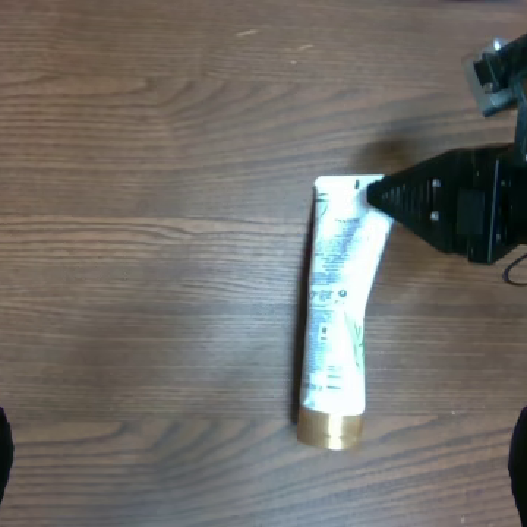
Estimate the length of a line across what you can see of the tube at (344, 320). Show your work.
Physical size: about 20.8 cm
Endpoints: (335, 450), (355, 177)
Size in pixels = sqrt((355 - 335)^2 + (450 - 177)^2) = 274 px
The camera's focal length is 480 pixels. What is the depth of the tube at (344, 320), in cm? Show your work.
Distance = focal length * physical size / size in pixels = 480 * 20.8 / 274 = 36.4 cm
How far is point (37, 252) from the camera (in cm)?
38.3
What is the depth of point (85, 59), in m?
0.407
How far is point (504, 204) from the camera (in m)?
0.276
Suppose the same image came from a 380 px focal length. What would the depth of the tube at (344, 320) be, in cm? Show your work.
Distance = focal length * physical size / size in pixels = 380 * 20.8 / 274 = 28.8 cm
